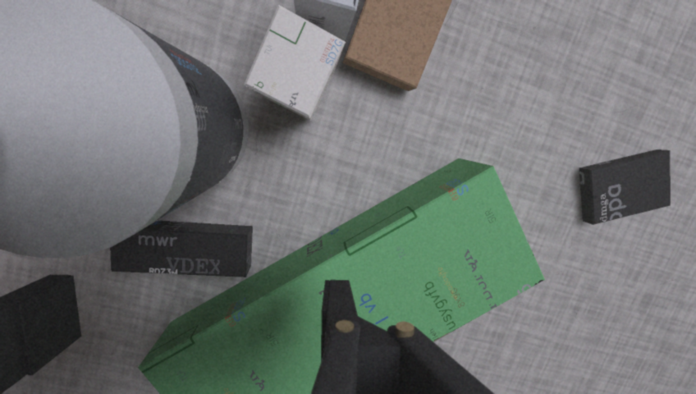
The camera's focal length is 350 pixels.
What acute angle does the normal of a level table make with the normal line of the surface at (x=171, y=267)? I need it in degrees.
0 deg
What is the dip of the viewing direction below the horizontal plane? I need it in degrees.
77 deg
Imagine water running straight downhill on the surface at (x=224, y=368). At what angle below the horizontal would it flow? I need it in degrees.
0 deg
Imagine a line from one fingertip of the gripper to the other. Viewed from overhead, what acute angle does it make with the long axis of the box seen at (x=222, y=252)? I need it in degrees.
4 deg
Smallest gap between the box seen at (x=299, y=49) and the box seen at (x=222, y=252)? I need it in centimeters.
7 cm
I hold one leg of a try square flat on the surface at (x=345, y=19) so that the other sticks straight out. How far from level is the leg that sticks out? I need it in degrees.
0 deg
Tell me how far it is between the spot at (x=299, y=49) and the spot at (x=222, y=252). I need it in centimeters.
11 cm
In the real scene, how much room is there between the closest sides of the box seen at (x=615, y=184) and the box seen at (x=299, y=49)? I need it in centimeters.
16 cm
